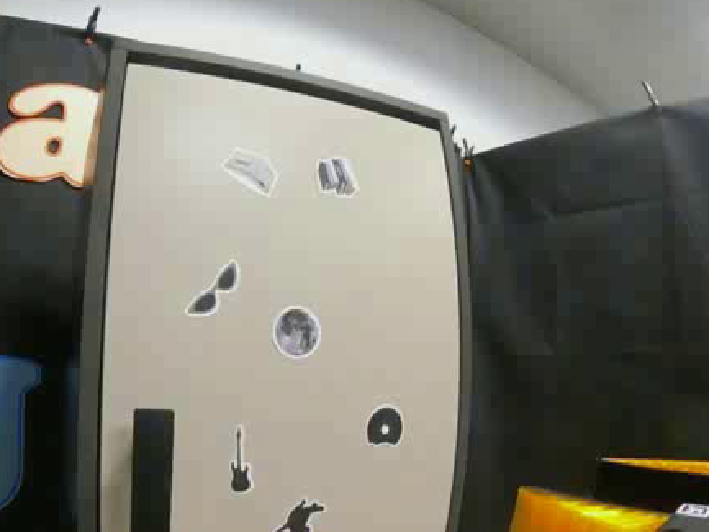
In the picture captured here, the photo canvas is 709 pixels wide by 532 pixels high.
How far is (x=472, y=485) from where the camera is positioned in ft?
3.827

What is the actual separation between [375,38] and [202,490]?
1.501m

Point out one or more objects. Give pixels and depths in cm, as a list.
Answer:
- tall beige cabinet (280, 401): 40.9 cm

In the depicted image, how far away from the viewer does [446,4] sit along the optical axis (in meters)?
1.727

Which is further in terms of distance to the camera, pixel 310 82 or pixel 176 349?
pixel 310 82

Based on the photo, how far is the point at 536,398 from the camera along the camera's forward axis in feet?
3.810

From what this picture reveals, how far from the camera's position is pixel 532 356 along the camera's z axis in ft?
3.930

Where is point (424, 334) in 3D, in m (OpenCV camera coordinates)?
(0.069, 0.072, 0.497)

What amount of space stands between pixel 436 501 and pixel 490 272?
36.50 inches

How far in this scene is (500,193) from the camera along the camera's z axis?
1.365 meters

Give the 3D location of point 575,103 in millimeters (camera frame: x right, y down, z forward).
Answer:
(1116, -867, 2268)

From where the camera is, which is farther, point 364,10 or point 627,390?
point 364,10

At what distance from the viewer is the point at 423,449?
469 millimetres

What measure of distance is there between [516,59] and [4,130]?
2058 mm

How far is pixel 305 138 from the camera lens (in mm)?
484

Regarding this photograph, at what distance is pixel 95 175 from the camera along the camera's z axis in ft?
1.236

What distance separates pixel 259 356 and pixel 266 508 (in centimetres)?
14.4

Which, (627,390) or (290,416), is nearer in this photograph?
(290,416)
